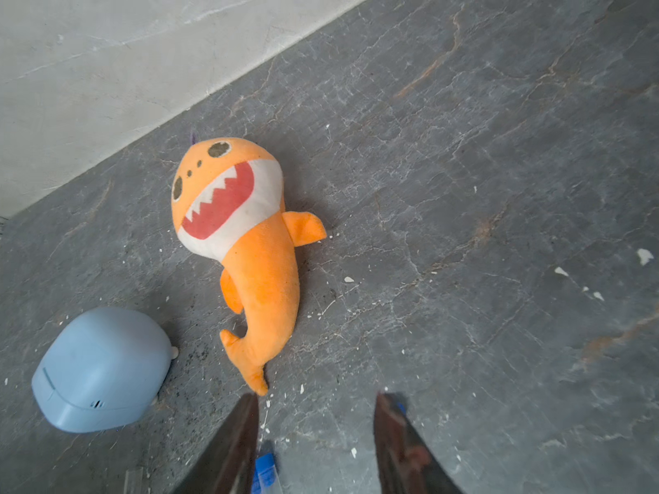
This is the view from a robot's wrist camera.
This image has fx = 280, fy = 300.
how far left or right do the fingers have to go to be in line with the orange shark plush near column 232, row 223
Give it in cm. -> Left by 7.4 centimeters.
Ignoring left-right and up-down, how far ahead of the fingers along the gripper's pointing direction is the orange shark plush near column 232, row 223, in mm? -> 155 millimeters.
